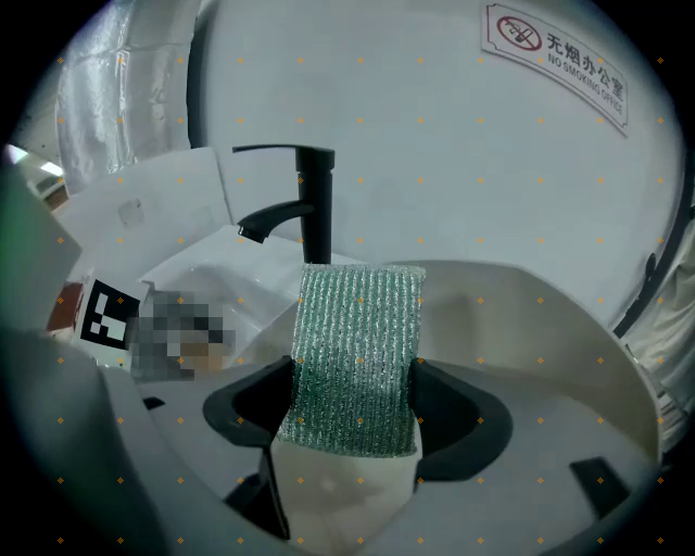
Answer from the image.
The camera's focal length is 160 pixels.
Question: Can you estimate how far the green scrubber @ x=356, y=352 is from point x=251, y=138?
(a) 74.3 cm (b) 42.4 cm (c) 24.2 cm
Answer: (b) 42.4 cm

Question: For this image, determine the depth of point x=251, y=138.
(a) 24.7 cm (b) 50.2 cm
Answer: (a) 24.7 cm

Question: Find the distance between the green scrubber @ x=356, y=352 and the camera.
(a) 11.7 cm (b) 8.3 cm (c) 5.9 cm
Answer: (b) 8.3 cm

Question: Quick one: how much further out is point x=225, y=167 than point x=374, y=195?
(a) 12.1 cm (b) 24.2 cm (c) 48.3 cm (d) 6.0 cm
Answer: (d) 6.0 cm

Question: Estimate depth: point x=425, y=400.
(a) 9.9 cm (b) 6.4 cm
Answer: (b) 6.4 cm

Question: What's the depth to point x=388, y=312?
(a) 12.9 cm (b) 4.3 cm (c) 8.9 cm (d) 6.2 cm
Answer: (c) 8.9 cm

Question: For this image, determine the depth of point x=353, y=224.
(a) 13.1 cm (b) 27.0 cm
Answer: (b) 27.0 cm

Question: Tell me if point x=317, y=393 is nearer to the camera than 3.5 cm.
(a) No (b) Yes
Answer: (a) No

